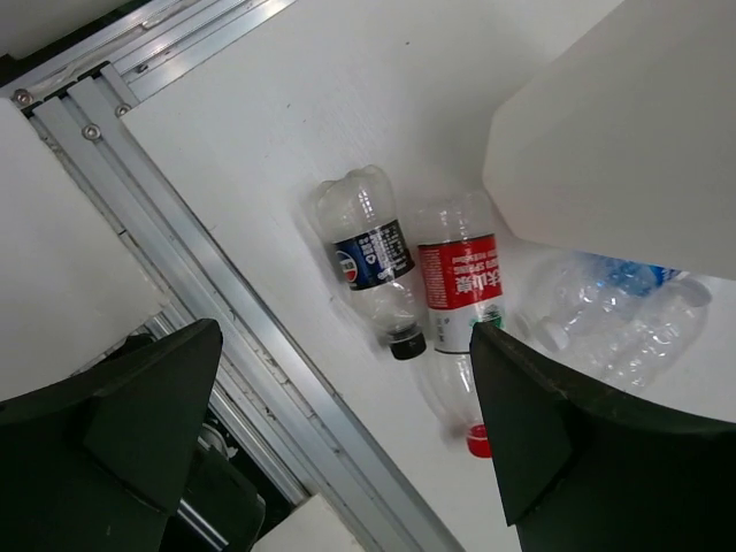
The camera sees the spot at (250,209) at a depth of 37 cm.
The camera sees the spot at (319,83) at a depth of 38 cm.
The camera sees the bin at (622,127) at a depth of 23 cm.
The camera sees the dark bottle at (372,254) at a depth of 34 cm.
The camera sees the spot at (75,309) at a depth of 34 cm.
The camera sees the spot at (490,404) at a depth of 13 cm.
